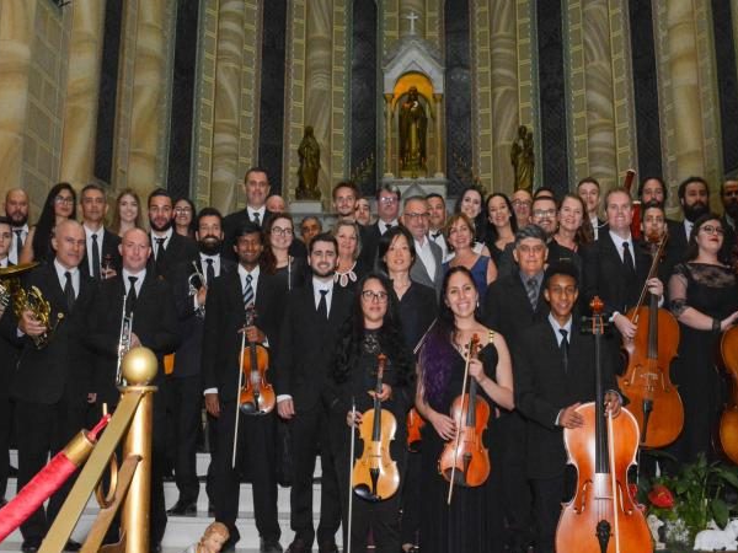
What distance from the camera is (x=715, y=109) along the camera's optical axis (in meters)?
12.0

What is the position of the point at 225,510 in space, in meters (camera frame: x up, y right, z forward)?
(-1.30, -0.79, 5.29)

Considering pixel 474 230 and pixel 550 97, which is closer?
pixel 474 230

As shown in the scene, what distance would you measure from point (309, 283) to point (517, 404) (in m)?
1.70

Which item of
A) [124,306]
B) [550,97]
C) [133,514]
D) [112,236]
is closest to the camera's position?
[133,514]

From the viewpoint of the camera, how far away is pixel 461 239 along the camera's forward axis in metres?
6.12

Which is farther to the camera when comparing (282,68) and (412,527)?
(282,68)

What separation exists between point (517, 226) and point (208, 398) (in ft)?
10.0

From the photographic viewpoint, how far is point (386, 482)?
4606mm

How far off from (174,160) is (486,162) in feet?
17.5

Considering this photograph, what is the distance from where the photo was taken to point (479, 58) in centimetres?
1700

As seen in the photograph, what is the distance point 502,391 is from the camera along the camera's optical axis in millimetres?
4876

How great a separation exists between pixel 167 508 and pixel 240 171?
10.3m

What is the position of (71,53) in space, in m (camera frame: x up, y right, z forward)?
(2.65, -3.52, 11.31)

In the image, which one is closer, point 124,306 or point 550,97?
point 124,306

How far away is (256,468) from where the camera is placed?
5316 millimetres

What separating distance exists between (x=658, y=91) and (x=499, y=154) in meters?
3.06

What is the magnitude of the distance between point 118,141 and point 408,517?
9202 millimetres

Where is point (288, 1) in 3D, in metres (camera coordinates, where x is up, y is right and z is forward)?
(4.82, -1.41, 16.77)

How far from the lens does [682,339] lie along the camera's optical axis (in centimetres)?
594

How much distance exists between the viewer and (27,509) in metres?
2.10

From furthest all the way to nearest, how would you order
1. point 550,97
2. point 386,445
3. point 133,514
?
1. point 550,97
2. point 386,445
3. point 133,514

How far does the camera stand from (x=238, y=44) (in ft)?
51.1
